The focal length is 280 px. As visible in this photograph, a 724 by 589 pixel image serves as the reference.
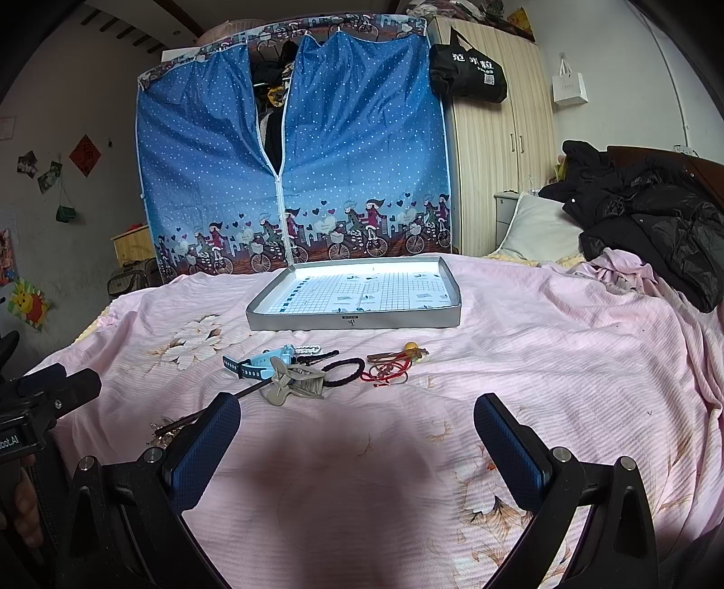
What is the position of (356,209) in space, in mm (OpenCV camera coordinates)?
(-5, -456, 1138)

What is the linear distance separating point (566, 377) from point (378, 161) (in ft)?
3.626

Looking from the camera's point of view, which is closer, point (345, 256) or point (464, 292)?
point (464, 292)

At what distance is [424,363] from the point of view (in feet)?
1.055

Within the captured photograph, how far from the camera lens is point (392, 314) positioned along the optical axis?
39.5cm

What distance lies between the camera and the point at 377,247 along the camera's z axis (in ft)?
4.011

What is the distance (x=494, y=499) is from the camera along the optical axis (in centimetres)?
15.3

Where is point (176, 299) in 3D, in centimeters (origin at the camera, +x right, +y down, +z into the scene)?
(-42.3, -3.7, 55.1)

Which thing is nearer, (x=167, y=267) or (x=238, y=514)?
(x=238, y=514)

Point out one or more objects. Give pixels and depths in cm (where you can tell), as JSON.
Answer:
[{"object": "shallow grey tray", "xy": [353, 321], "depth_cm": 41.0}, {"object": "black hair tie", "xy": [344, 369]}, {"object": "blue watch", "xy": [263, 363], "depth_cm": 33.6}, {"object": "gold flower ornament", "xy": [181, 424]}, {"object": "wooden wardrobe", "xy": [498, 136], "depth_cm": 106.0}, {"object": "yellow bead", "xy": [411, 346], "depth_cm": 33.7}]

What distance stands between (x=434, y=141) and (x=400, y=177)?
25.1 cm

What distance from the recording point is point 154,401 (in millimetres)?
259

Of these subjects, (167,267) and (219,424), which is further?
(167,267)

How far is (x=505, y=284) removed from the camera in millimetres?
479

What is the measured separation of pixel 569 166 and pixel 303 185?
1184mm

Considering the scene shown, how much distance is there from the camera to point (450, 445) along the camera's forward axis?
20.5cm

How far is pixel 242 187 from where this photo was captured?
1.067m

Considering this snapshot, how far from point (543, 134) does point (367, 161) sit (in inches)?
41.75
